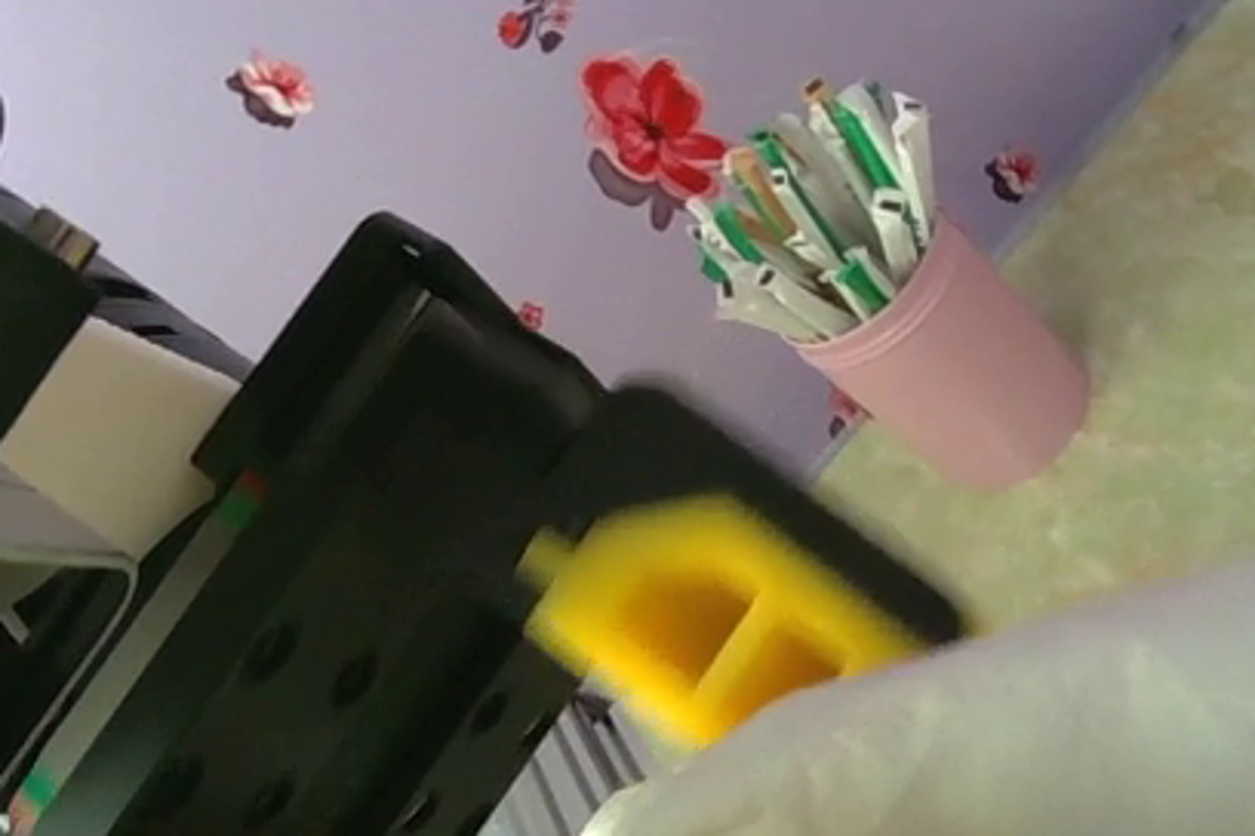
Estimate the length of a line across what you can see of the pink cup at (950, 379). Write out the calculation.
Actual span ≈ 10.1 cm
Edges: (892, 431), (1033, 307)
Apparent span = √((1033 − 892)² + (431 − 307)²) = 188 px
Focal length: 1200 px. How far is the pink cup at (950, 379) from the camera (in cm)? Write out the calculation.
Distance = focal length × actual span ÷ apparent span = 1200 × 10.1 ÷ 188 = 64.5 cm
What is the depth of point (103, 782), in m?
0.114
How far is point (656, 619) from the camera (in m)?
0.107
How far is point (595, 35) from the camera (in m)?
0.716
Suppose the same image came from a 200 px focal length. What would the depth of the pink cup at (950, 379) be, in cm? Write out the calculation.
Distance = focal length × actual span ÷ apparent span = 200 × 10.1 ÷ 188 = 10.7 cm
